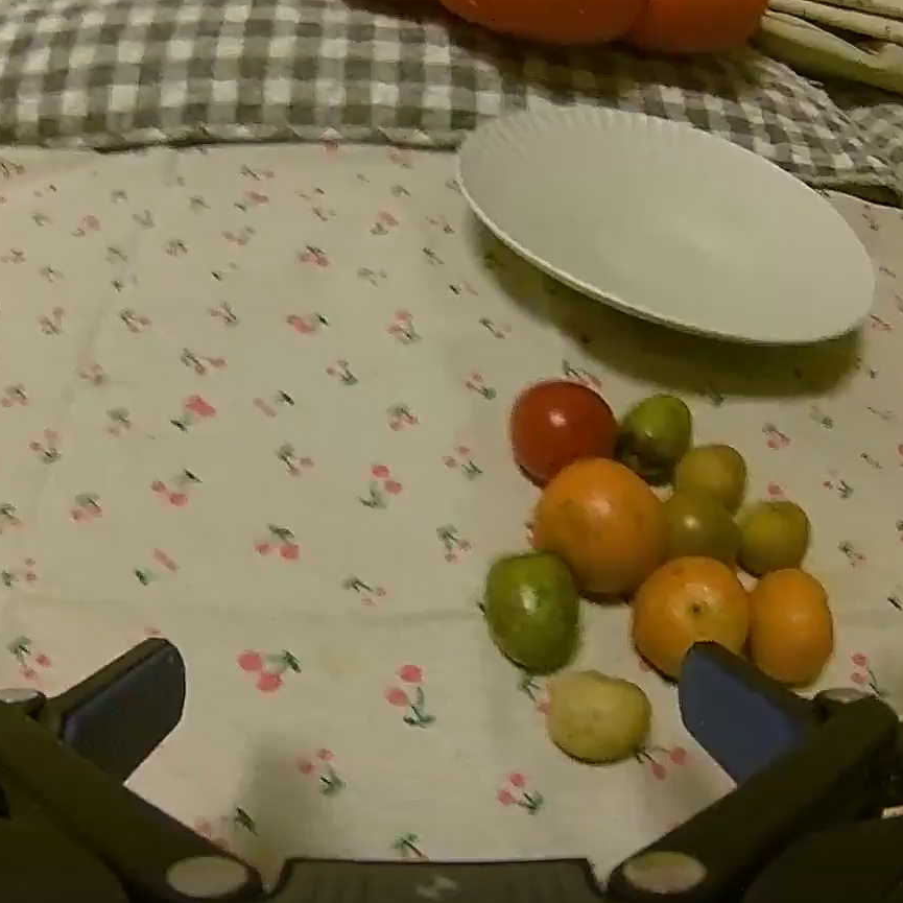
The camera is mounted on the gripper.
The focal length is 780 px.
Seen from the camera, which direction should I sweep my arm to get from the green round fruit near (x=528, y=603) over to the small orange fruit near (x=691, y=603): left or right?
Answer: right
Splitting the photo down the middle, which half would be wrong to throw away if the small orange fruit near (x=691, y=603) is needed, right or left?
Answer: right
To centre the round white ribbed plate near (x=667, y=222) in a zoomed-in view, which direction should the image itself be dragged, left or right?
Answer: left
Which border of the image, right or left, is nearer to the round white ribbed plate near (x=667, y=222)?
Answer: right
